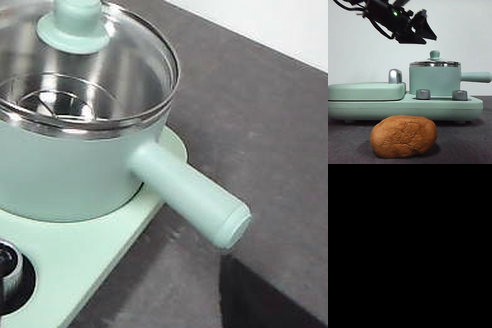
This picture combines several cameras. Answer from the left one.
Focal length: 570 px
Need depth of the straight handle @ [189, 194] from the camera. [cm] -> The depth is 35.9 cm.
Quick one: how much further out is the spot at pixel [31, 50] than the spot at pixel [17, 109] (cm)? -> Something like 8.5 cm.
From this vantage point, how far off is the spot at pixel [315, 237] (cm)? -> About 52.8 cm.
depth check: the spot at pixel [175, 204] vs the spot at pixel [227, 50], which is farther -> The farther one is the spot at pixel [227, 50].
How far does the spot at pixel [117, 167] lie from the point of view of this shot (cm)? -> It's 37.1 cm away.
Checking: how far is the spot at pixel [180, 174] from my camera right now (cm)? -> Estimated at 36.5 cm.
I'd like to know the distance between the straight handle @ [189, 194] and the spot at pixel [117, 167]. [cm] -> About 5.0 cm.
